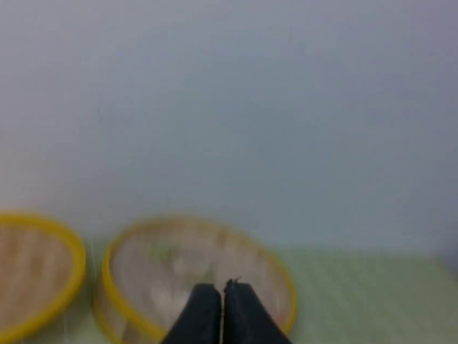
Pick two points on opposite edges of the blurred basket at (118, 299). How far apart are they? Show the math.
Real span ≈ 26.4 cm
Edge pixels: (94, 301), (283, 263)
Span in the image = sqrt((283 - 94)^2 + (301 - 263)^2) = 193 px
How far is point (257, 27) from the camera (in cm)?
60.5
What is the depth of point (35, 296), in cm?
50.6
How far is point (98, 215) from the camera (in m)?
0.730
